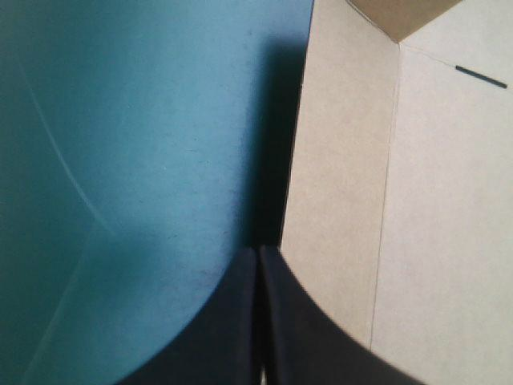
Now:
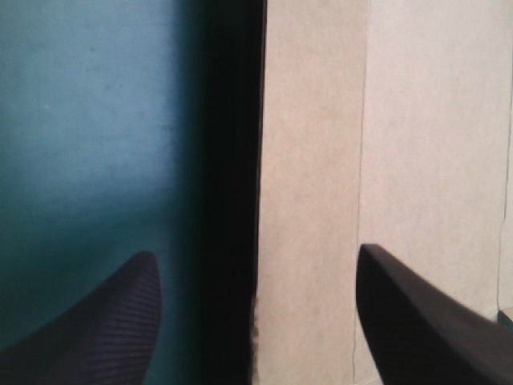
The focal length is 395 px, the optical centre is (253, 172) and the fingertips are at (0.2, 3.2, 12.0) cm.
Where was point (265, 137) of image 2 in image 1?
[289, 200]
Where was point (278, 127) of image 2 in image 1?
[300, 196]
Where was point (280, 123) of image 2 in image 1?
[303, 194]
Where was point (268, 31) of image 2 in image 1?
[296, 136]
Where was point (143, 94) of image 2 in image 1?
[220, 168]
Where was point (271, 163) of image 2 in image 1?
[292, 218]
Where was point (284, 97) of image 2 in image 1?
[306, 177]
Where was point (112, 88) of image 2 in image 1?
[202, 162]
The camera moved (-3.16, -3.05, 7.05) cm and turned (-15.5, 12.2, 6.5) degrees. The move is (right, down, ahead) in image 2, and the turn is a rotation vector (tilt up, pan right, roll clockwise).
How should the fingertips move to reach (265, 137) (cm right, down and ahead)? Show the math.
Match in image 1: (289, 200)
Lens distortion: small
Without the rotation = (289, 200) rotated by (15.5, -12.2, -6.5) degrees = (201, 92)
Disparity in x = 201 − 265 = -64 px
Pixels from centre = 201 − 253 = -52 px
Depth = (focal length × move right − pixels from centre × move ahead) ÷ disparity = (395 × (-3.16) − (-52) × 7.05) ÷ (-64) = (-1248.2 − (-366.6)) ÷ (-64) = -881.6 ÷ (-64) = 13.8 cm
Right of the camera = (x − centre x) × depth ÷ focal length = (265 − 253) × 13.8 ÷ 395 = 0.4 cm
Down from the camera = (y − centre y) × depth ÷ focal length = (137 − 172) × 13.8 ÷ 395 = -1.2 cm
Offset = (right, down, depth) − fingertips = (0.4, -1.2, 13.8) − (0.2, 3.2, 12.0) = (0.2, -4.4, 1.8) cm
Between the fingers? no
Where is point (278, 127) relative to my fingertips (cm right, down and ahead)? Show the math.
Match in image 1: (300, 196)
Lens distortion: small
Without the rotation = (300, 196) rotated by (15.5, -12.2, -6.5) degrees = (212, 87)
Disparity in x = 212 − 278 = -66 px
Pixels from centre = 212 − 253 = -41 px
Depth = (focal length × move right − pixels from centre × move ahead) ÷ disparity = (395 × (-3.16) − (-41) × 7.05) ÷ (-66) = (-1248.2 − (-289.05)) ÷ (-66) = -959.15 ÷ (-66) = 14.5 cm
Right of the camera = (x − centre x) × depth ÷ focal length = (278 − 253) × 14.5 ÷ 395 = 0.9 cm
Down from the camera = (y − centre y) × depth ÷ focal length = (127 − 172) × 14.5 ÷ 395 = -1.7 cm
Offset = (right, down, depth) − fingertips = (0.9, -1.7, 14.5) − (0.2, 3.2, 12.0) = (0.7, -4.9, 2.5) cm
Between the fingers? no
